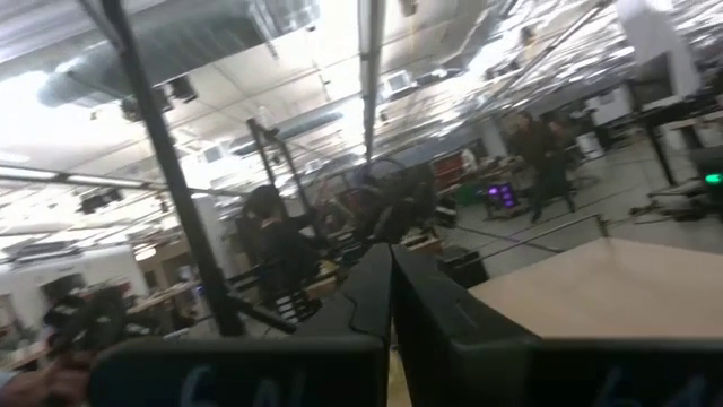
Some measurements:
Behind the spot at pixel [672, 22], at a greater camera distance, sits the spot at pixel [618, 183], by 1.01 meters.
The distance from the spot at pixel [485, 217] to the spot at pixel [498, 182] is 0.55 meters.
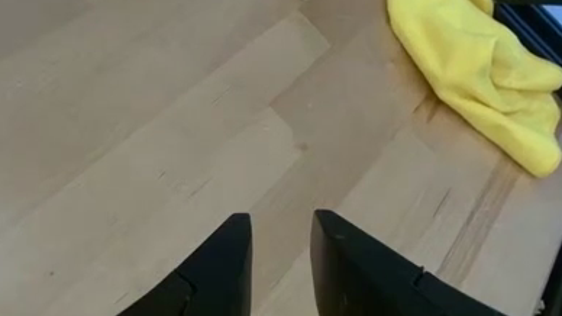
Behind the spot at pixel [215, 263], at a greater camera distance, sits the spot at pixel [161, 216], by 0.23 meters.
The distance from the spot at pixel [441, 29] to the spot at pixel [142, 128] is 0.32 meters.
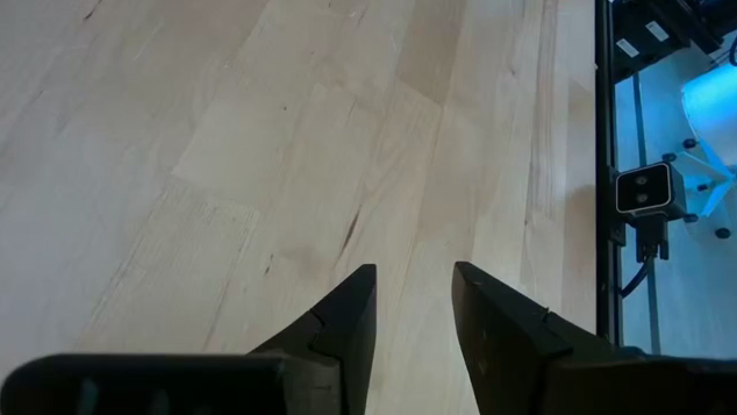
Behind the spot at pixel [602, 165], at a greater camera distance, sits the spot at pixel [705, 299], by 2.08 meters.
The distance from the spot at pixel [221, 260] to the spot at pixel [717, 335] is 3.32 meters.
